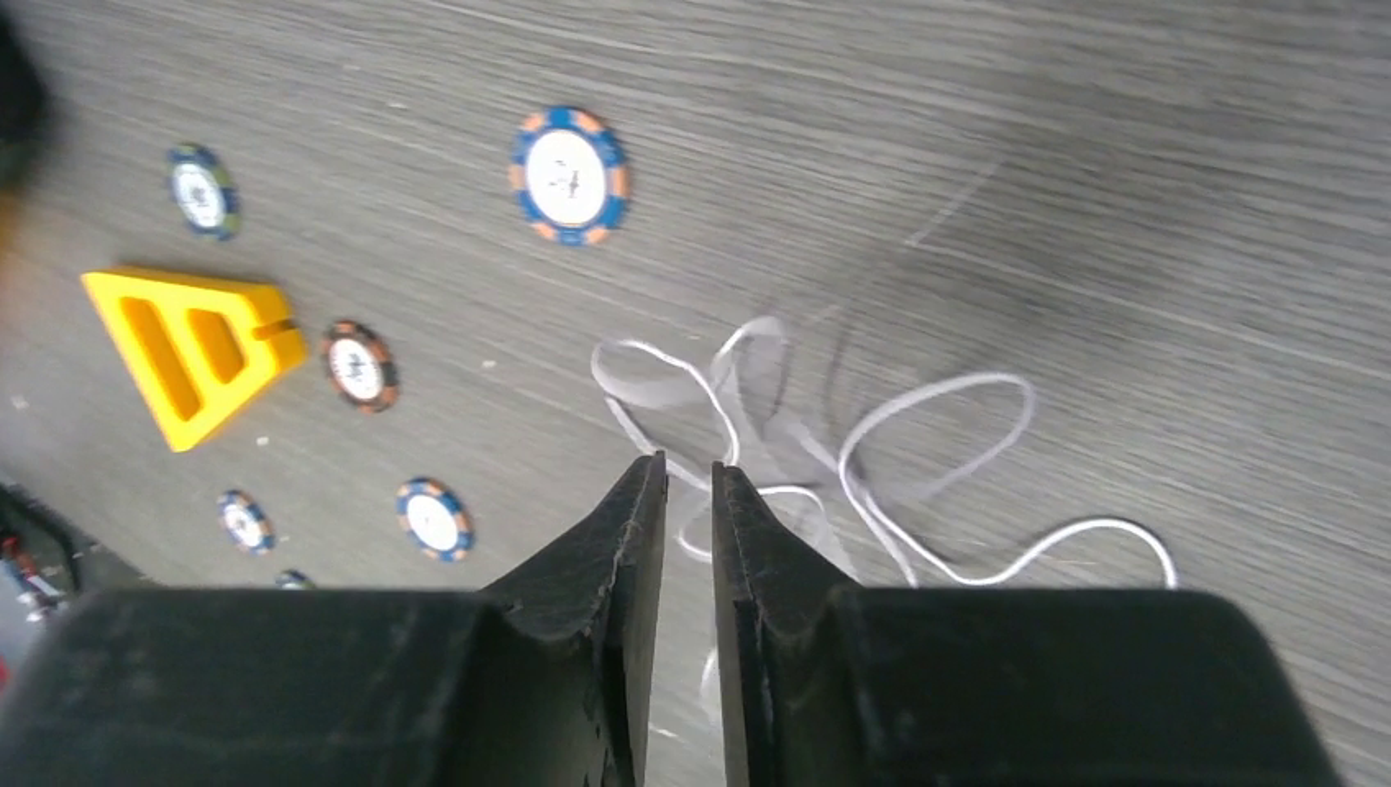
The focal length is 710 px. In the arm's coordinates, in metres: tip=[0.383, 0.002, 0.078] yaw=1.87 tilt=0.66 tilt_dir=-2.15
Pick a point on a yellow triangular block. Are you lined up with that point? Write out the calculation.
Yellow triangular block: pixel (184, 348)
Spot straight below the gripper: (790, 376)
Gap right in the image ≈ -0.286 m
Gap up in the image ≈ -0.033 m, ignoring height (the point only appears above the landing spot because of the viewpoint)
Image right, in the arm's axes = (cos(yaw), sin(yaw)) = (cos(1.87), sin(1.87)) = (-0.295, 0.956)
Image up, in the arm's axes = (-sin(yaw), cos(yaw)) = (-0.956, -0.295)
Move = gap right × image right + gap up × image up = -0.286 × (-0.295, 0.956) + (-0.033) × (-0.956, -0.295) = (0.116, -0.264) m
New position = tip + move = (0.383, 0.002) + (0.116, -0.264) = (0.499, -0.262) m
Distance to move = √(0.116² + (-0.264)²) = 0.288 m
Lined up (within 0.02 m)? 0.288 ≥ 0.02, so no
